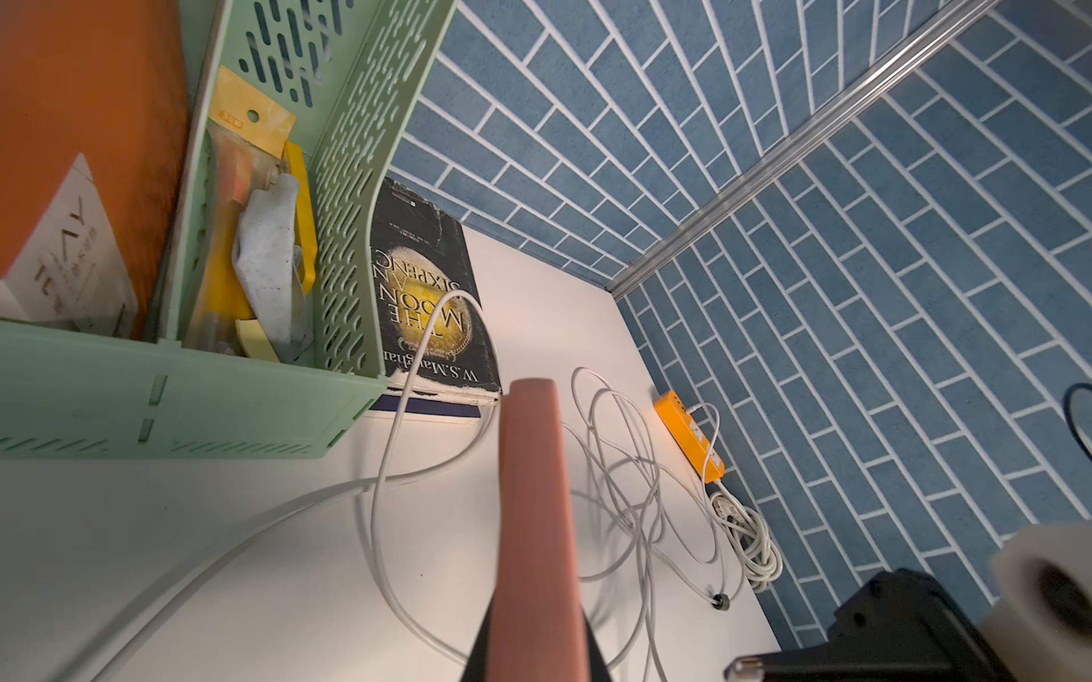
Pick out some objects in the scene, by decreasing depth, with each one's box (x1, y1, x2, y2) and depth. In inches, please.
- orange power strip: [654, 390, 725, 483]; 25.9 in
- white cable: [61, 290, 782, 682]; 18.7 in
- black book: [371, 178, 500, 405]; 14.1 in
- yellow plastic tool: [282, 142, 317, 295]; 12.0 in
- dark blue book: [367, 394, 481, 422]; 11.7 in
- green plastic basket: [0, 0, 454, 459]; 11.3 in
- yellow plastic tool: [208, 65, 296, 158]; 10.8 in
- yellow plastic tool: [235, 319, 279, 362]; 8.8 in

